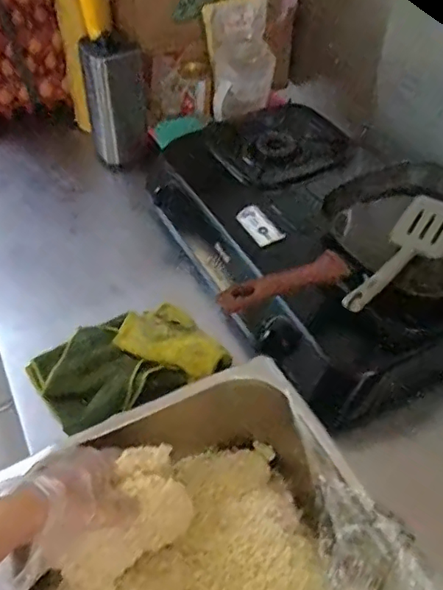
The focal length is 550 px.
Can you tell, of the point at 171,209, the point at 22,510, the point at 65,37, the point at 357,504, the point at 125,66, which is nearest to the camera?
the point at 22,510

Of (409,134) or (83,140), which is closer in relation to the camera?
(409,134)

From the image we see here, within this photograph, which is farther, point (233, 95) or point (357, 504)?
point (233, 95)

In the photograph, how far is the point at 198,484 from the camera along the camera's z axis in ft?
2.100

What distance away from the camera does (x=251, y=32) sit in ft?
3.566

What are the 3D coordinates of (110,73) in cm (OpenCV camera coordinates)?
(-21.5, -43.1, 106.2)

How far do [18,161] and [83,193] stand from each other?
0.205m

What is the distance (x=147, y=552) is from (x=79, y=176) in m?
0.835

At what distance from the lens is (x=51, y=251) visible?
1018mm

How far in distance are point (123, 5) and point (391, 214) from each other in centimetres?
64.0

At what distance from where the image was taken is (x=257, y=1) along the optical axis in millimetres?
1108

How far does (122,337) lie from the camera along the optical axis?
806 millimetres

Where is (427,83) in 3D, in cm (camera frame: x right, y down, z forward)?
(34.6, -35.7, 93.2)

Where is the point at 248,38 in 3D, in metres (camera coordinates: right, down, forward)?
(0.053, -0.509, 1.089)

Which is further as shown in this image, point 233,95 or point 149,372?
point 233,95

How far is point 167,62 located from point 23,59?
0.355m

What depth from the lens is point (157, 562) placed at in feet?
1.766

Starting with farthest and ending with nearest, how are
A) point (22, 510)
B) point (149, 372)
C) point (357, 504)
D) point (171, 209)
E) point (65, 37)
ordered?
1. point (65, 37)
2. point (171, 209)
3. point (149, 372)
4. point (357, 504)
5. point (22, 510)

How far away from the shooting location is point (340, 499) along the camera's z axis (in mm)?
538

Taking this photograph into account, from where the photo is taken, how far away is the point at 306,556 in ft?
1.908

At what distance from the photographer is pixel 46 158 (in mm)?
1191

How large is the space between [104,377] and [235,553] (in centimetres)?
32.4
